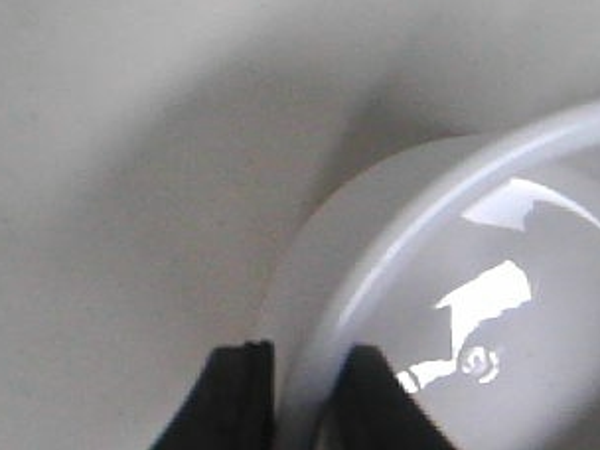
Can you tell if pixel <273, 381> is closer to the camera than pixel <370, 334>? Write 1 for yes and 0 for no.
1
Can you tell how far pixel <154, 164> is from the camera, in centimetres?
around 19.3 centimeters
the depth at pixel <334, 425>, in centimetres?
around 10.6 centimeters
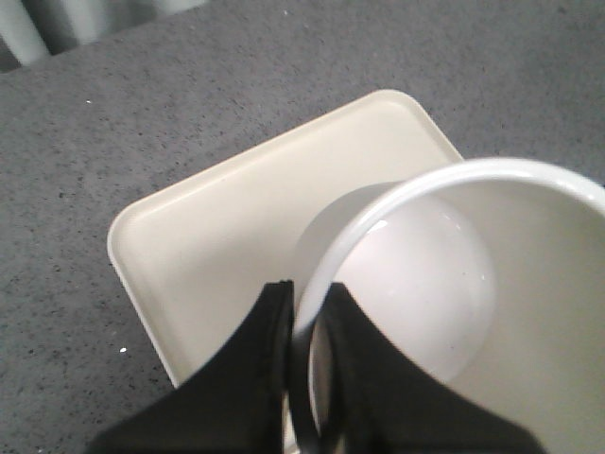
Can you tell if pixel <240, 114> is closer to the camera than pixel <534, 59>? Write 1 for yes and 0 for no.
1
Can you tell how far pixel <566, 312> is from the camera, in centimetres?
around 15.2 centimeters
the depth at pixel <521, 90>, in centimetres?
around 49.0 centimeters
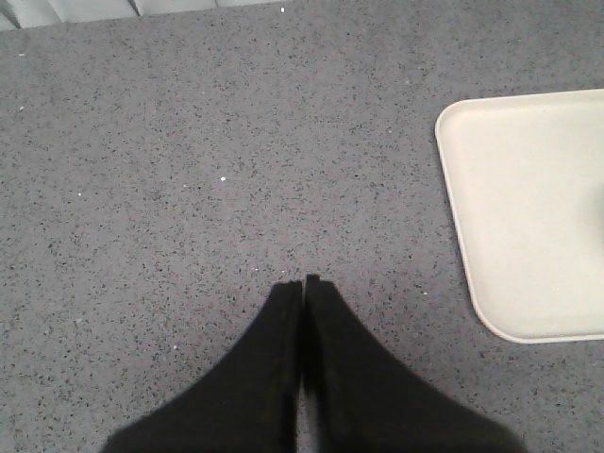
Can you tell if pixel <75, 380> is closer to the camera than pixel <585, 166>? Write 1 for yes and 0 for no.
1
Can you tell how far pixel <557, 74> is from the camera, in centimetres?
around 45.7 centimeters
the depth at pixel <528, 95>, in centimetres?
around 43.0 centimeters
